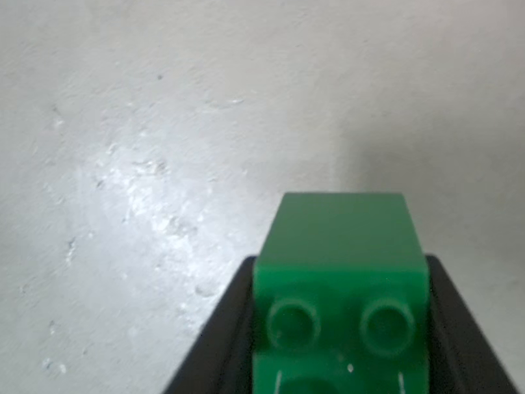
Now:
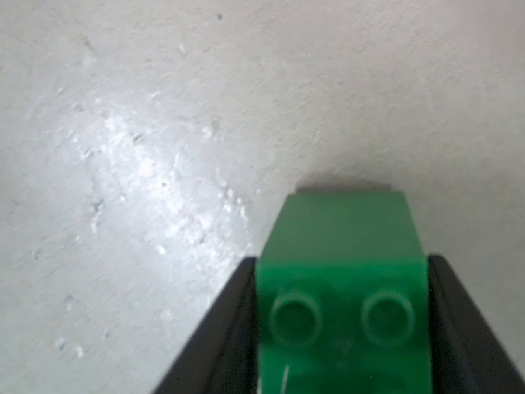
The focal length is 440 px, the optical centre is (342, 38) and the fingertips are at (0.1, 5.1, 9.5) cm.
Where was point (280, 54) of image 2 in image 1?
[211, 103]
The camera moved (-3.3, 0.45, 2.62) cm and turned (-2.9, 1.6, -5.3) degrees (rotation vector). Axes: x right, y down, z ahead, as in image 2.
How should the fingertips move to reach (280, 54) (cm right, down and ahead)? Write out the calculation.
In image 1: (211, 103)
Lens distortion: small
Without the rotation = (211, 103) rotated by (2.9, -1.6, 5.3) degrees = (194, 68)
Parallax in x = 194 - 280 = -86 px
Pixels from centre = 194 - 342 = -148 px
Depth = (focal length * move right - pixels from centre * move ahead) / parallax = (440 * (-3.3) - (-148) * 2.62) / (-86) = (-1452 - (-387.76)) / (-86) = -1064.24 / (-86) = 12.4 cm
Right of the camera = (x - centre x) * depth / focal length = (280 - 342) * 12.4 / 440 = -1.7 cm
Down from the camera = (y - centre y) * depth / focal length = (54 - 38) * 12.4 / 440 = 0.5 cm
From the fingertips = (right, down, depth) - fingertips = (-1.7, 0.5, 12.4) - (0.1, 5.1, 9.5) = (-1.8, -4.6, 2.9) cm
Between the fingers? no
